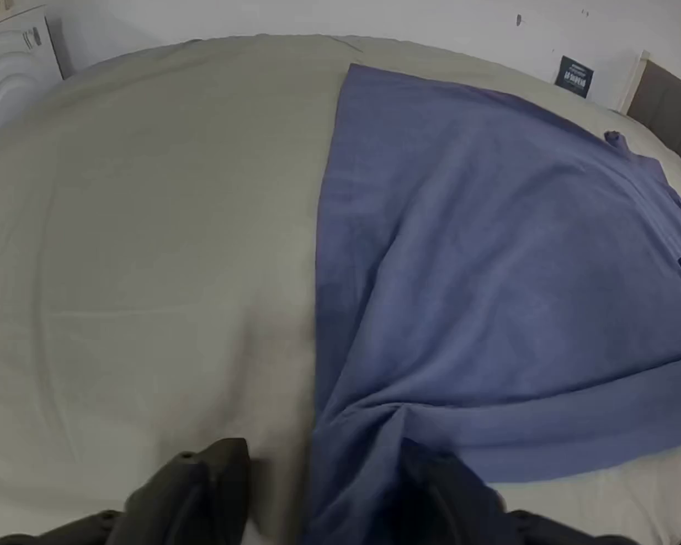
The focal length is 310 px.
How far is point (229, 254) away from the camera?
16.8 centimetres

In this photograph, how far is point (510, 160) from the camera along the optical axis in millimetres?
257

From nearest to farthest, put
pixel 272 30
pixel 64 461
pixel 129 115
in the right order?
pixel 64 461, pixel 129 115, pixel 272 30

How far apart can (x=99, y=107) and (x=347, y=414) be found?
20.55 inches

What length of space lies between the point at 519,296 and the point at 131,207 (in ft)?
0.901

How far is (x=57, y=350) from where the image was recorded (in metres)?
0.120

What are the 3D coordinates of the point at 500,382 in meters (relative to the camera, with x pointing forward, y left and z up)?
(0.148, -0.087, -0.057)

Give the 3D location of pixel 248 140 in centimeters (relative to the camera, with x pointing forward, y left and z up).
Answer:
(24.9, 7.7, 11.6)

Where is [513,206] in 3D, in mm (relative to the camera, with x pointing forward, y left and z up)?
(244, -150, 59)

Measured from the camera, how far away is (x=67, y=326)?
5.09 inches

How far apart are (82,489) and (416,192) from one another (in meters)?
0.262

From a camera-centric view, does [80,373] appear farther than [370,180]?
No

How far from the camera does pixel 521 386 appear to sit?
14.2cm

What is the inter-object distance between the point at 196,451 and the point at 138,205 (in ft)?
0.572

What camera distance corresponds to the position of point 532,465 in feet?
0.366

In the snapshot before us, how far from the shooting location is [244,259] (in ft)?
0.545

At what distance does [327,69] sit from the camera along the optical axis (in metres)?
0.411

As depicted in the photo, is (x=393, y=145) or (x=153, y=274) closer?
(x=153, y=274)

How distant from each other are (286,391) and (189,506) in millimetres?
64

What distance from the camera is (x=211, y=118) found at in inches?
11.01

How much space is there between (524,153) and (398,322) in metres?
0.246

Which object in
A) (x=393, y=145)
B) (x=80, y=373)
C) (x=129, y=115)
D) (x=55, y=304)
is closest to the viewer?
(x=80, y=373)

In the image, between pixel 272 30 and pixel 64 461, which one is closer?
pixel 64 461
